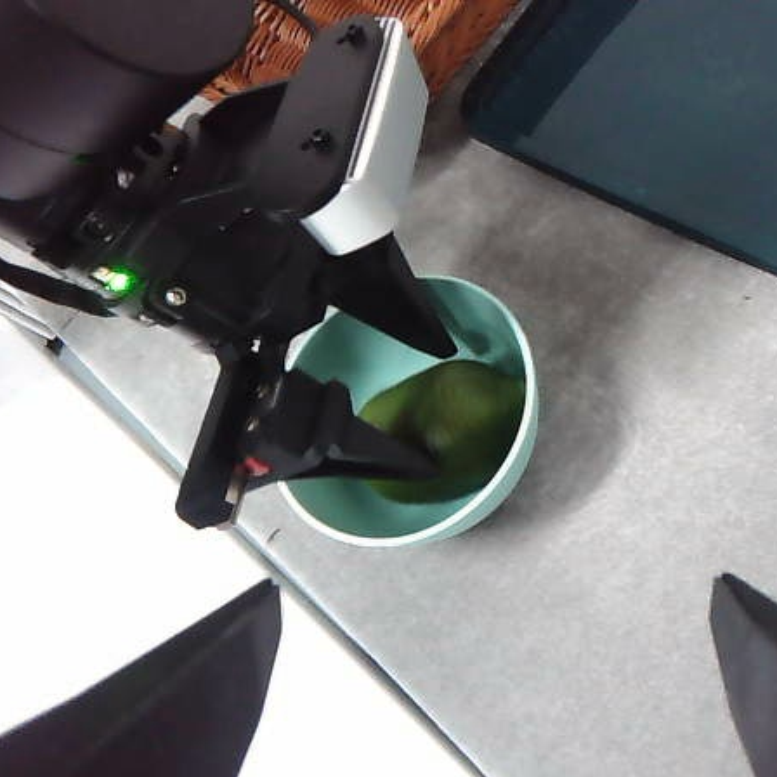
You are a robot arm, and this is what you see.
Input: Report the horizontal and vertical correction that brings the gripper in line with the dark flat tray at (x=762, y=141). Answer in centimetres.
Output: Right: 12.4 cm, up: 5.8 cm.
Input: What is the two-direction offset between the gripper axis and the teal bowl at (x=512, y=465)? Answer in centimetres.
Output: Right: 0.6 cm, down: 5.4 cm.
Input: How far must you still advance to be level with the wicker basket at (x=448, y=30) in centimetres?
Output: 35.9 cm.
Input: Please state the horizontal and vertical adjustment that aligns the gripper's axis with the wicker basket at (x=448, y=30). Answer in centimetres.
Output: Left: 2.5 cm, up: 11.1 cm.
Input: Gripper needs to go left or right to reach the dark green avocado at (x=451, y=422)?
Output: Left.
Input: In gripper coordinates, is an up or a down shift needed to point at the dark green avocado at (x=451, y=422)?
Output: Down.
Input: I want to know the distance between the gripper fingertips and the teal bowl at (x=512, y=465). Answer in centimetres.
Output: 17.5 cm.
